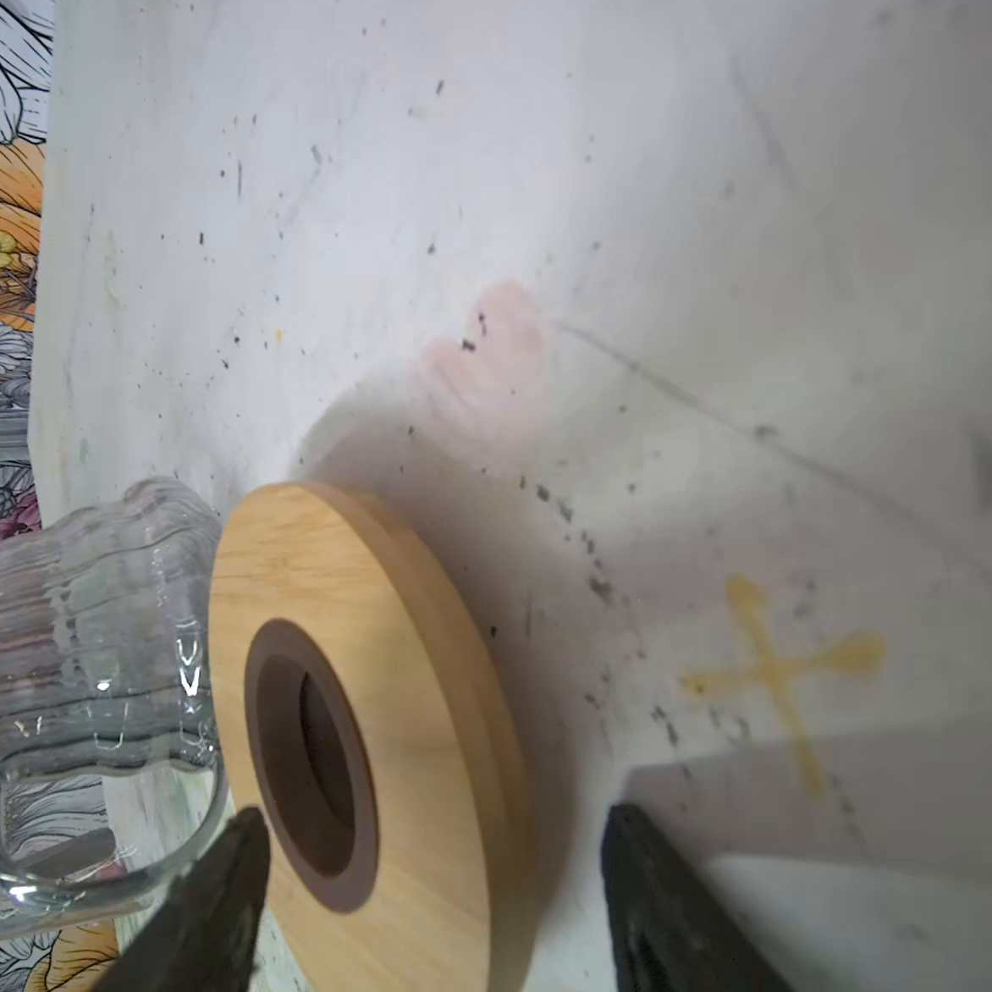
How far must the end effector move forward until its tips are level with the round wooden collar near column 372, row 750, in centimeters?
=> 1.6
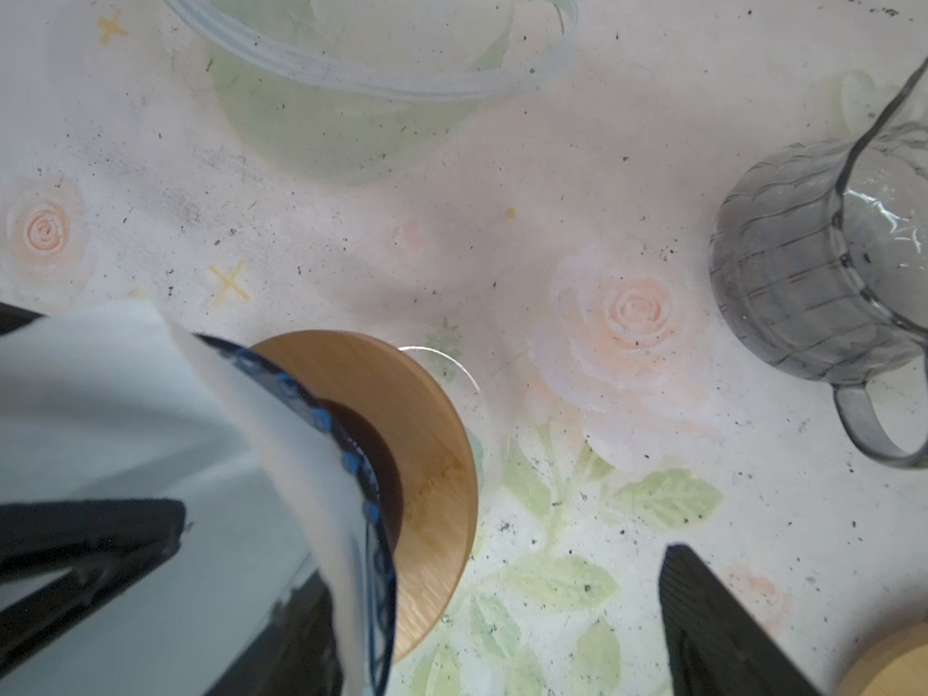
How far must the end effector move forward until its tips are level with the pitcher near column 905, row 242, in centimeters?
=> 16.2
